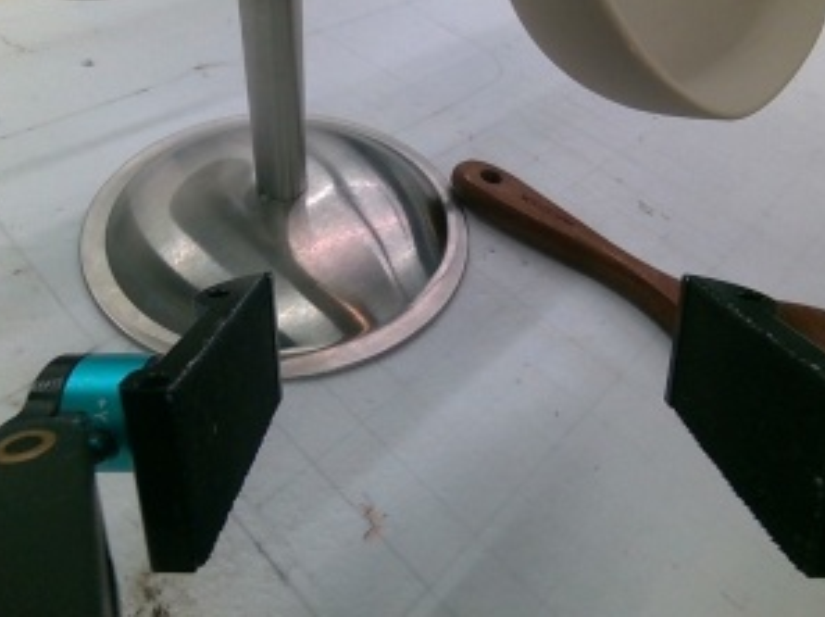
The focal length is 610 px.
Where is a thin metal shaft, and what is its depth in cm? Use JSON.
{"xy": [270, 145], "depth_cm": 20.8}
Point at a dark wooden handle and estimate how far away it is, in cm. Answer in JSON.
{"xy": [493, 193], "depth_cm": 25.0}
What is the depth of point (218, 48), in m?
0.327
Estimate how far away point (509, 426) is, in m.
0.195
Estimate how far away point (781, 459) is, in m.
0.077
